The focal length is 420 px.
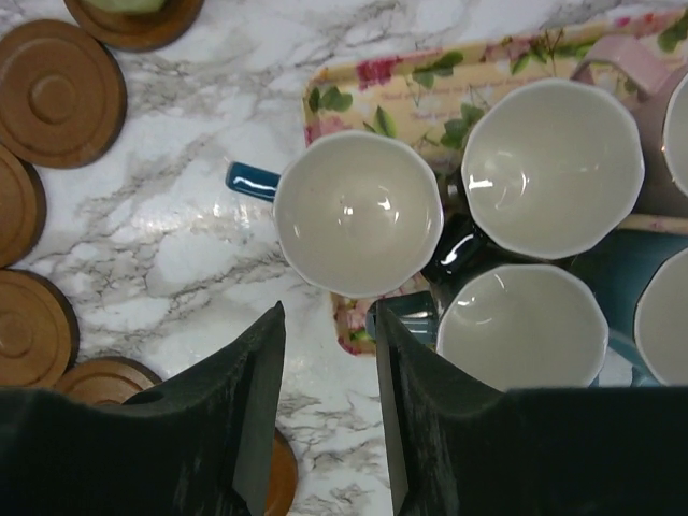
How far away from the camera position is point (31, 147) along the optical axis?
0.325 metres

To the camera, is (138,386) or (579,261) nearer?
(579,261)

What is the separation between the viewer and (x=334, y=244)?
22.0 centimetres

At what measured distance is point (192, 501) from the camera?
6.6 centimetres

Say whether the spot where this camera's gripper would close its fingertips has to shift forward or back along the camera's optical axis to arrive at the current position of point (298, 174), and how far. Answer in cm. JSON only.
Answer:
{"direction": "forward", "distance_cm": 6.2}

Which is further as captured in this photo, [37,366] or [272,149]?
[37,366]

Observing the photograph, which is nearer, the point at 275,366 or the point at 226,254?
the point at 275,366

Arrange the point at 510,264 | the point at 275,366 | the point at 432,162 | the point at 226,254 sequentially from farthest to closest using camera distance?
the point at 226,254 > the point at 432,162 > the point at 510,264 > the point at 275,366

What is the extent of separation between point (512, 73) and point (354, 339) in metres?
0.227

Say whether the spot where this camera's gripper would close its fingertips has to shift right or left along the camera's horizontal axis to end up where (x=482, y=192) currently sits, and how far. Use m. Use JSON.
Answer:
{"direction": "right", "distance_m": 0.072}

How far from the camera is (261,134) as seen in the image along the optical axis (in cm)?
32.2

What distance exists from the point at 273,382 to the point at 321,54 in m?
0.268

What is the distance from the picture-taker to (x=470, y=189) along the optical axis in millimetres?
203

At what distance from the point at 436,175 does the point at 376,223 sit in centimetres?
11.1

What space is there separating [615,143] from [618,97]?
13.3cm

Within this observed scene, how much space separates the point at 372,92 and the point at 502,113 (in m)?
0.135

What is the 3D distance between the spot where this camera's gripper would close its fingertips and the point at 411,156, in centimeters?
9.5

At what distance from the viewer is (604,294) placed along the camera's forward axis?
0.762 ft

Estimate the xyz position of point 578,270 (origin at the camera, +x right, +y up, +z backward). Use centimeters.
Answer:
(14.3, -0.6, -25.8)

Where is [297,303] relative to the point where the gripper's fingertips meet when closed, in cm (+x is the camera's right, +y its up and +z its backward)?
(-3.3, -1.5, -18.6)

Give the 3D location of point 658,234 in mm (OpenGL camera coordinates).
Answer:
(173, 14, -231)

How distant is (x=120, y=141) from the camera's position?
33.0 centimetres

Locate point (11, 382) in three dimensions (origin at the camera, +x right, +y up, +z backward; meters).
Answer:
(-0.281, -0.102, -0.349)

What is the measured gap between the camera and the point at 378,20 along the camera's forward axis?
1.008 ft

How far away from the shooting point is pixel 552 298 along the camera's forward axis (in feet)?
0.695

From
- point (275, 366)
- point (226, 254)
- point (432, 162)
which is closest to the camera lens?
point (275, 366)

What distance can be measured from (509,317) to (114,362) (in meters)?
0.302
